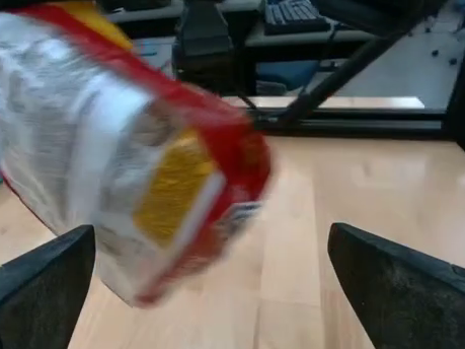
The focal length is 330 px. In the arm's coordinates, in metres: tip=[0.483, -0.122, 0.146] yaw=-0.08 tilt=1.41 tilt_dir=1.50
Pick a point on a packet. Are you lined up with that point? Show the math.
Packet: pixel (110, 152)
Going straight down, the gripper lands at: (214, 243)
Gap right in the picture: about -0.026 m
Gap up in the picture: about -0.008 m (as if seen from straight overhead; perspective puts the point's pixel above the landing spot)
Picture right, in the arm's axes = (cos(yaw), sin(yaw)) = (cos(-0.08), sin(-0.08)) = (0.997, -0.080)
Picture up, in the arm's axes = (-sin(yaw), cos(yaw)) = (0.080, 0.997)
Move = gap right * picture right + gap up * picture up = -0.026 * (0.997, -0.080) + (-0.008) * (0.080, 0.997) = (-0.027, -0.006) m
Target = tip + move = (0.483, -0.122) + (-0.027, -0.006) = (0.456, -0.128) m
Length of the move = sqrt((-0.027)^2 + (-0.006)^2) = 0.028 m
Lined up (within 0.02 m)? 0.028 >= 0.02, so no
